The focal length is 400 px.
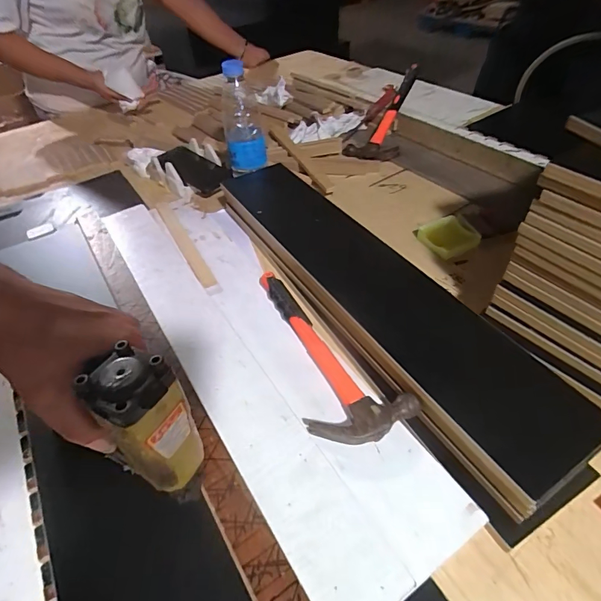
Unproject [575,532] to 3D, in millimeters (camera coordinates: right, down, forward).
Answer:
(229, 193, 333)

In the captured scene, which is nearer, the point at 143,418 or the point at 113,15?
the point at 143,418

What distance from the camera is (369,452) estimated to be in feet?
1.217

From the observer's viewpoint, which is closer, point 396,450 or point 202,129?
point 396,450

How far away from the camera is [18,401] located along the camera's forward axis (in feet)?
1.316

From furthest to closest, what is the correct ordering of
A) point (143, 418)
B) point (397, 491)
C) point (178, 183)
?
point (178, 183), point (397, 491), point (143, 418)

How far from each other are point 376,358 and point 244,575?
23.4 cm

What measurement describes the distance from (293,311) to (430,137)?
20.47 inches

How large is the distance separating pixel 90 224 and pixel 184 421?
46.6 cm

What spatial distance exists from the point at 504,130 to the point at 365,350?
2.152ft

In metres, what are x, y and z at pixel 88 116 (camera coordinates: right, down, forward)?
(-0.551, -0.479, 1.042)

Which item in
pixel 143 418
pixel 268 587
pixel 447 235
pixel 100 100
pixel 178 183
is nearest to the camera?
pixel 143 418

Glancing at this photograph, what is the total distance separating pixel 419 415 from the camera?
38.4 cm

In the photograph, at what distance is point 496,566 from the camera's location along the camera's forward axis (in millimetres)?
321

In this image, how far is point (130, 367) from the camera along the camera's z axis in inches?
8.69

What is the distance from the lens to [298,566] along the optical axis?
0.296m

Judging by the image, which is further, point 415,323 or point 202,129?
point 202,129

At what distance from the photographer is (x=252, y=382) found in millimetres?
412

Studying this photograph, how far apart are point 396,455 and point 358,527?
7.5 cm

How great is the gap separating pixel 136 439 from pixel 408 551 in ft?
0.751

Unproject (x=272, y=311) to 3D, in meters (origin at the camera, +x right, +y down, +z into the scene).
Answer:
(-0.035, 0.014, 0.504)

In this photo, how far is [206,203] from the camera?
27.88 inches

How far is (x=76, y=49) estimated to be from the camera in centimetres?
95.2
